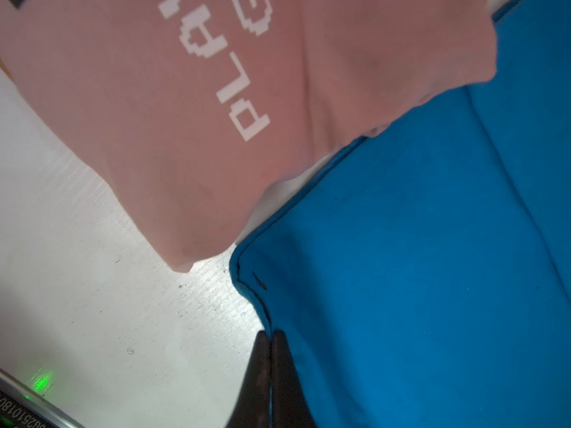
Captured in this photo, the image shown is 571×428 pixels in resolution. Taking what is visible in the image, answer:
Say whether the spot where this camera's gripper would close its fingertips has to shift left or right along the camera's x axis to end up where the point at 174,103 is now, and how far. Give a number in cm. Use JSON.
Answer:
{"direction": "left", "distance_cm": 2.8}

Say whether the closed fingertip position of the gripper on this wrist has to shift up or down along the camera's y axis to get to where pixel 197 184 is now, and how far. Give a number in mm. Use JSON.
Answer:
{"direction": "up", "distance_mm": 60}

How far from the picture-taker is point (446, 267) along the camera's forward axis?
185 mm

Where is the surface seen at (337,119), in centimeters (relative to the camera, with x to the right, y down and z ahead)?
(2.4, -4.1, 11.4)

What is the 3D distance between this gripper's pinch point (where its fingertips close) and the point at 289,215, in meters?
0.082

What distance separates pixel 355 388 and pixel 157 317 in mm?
161

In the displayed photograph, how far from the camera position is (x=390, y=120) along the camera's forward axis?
118 mm

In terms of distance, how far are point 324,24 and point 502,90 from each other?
0.134 meters

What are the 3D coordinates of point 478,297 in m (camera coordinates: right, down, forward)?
(0.145, 0.059, 0.195)

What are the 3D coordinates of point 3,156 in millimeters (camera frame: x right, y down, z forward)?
(-170, -33, 131)

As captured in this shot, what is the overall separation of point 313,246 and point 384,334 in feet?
0.287

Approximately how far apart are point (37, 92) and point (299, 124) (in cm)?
9.4

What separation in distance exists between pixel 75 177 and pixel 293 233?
142mm

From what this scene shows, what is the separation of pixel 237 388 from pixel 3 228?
192mm

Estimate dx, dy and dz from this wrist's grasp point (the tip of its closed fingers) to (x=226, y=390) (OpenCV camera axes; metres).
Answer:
(-0.039, 0.080, 0.093)

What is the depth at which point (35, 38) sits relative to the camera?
66mm

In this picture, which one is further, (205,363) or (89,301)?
(205,363)

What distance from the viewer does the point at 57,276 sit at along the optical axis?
0.493 ft

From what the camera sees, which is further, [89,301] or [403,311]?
[403,311]

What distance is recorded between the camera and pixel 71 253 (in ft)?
0.487

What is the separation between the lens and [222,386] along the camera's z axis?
187 millimetres

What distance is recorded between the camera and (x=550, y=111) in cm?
17.0

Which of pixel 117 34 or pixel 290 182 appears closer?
pixel 117 34

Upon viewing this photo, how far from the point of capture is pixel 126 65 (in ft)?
0.227

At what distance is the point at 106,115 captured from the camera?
0.246 feet
